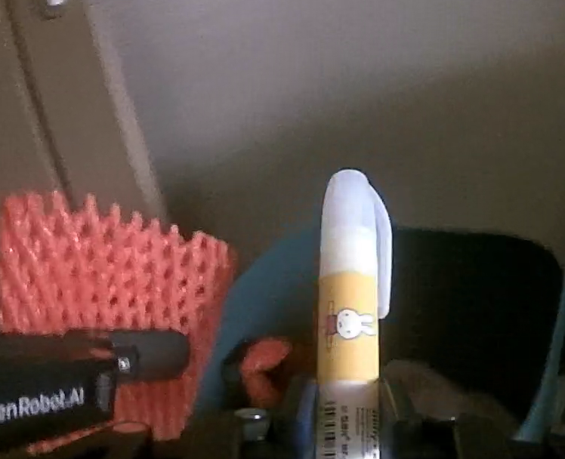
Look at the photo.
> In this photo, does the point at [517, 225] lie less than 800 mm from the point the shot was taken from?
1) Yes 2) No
1)
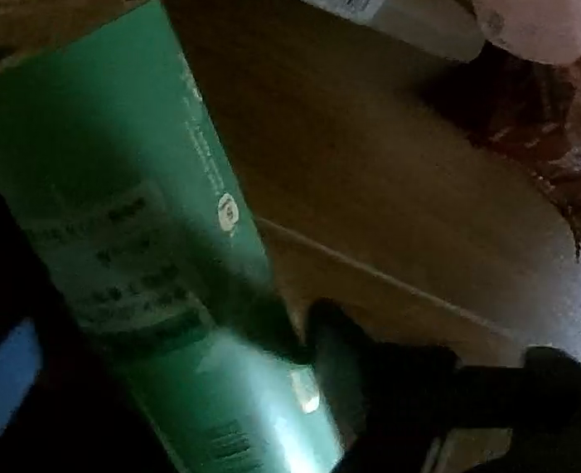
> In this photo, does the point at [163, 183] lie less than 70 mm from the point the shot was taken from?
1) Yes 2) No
2)
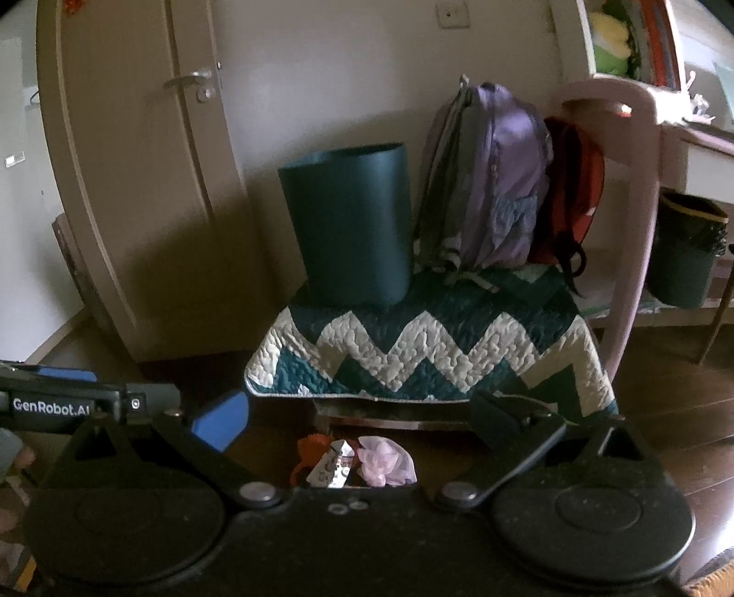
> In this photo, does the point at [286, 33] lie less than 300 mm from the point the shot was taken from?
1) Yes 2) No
2)
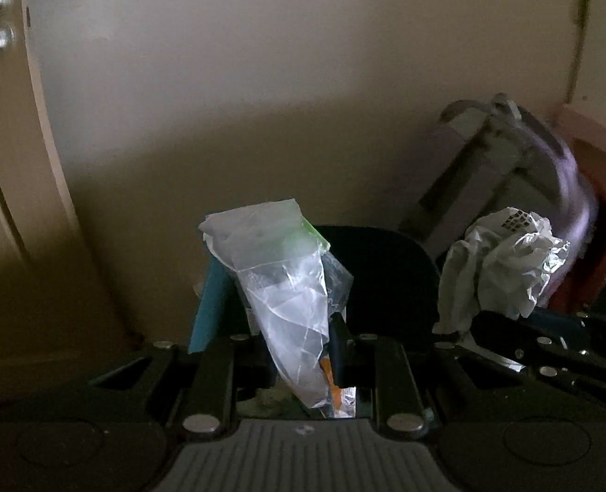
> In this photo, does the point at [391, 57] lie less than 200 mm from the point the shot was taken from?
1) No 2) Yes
1)
